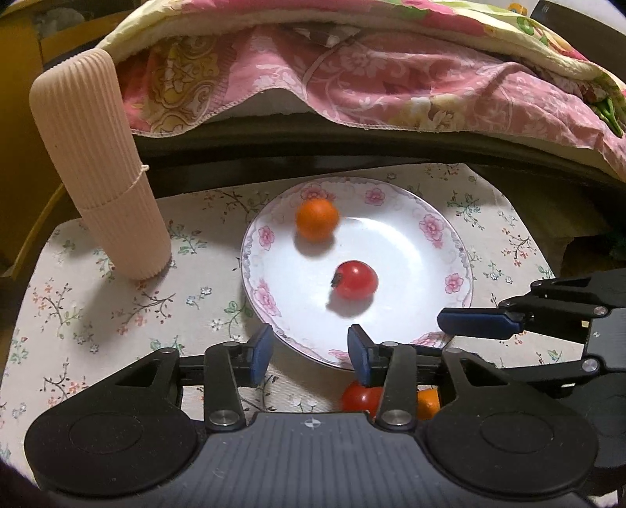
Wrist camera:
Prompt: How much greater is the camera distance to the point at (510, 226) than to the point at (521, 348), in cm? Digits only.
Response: 8.7

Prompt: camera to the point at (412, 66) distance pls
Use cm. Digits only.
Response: 21.1

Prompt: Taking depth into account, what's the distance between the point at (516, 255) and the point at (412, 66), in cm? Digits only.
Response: 22.4

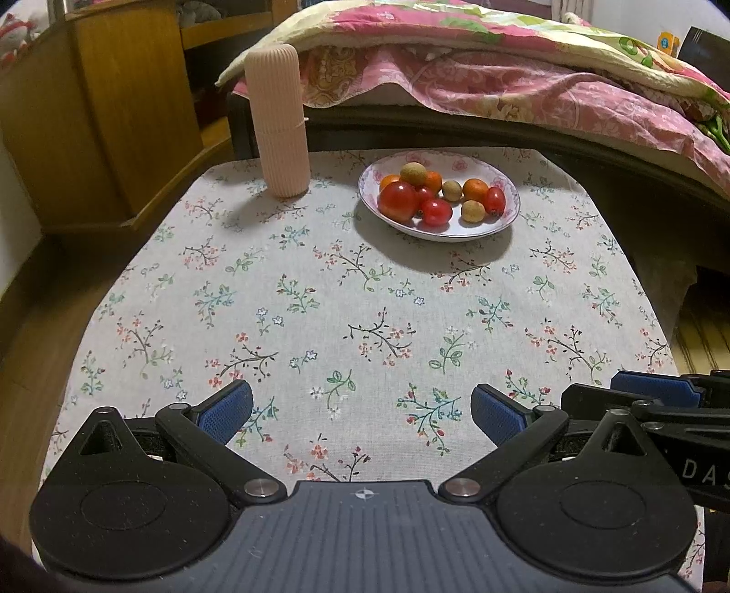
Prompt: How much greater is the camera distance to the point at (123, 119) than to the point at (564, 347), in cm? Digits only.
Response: 24.8

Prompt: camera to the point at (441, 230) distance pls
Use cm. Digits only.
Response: 34.7

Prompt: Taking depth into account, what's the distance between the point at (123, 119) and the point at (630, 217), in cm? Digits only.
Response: 101.4

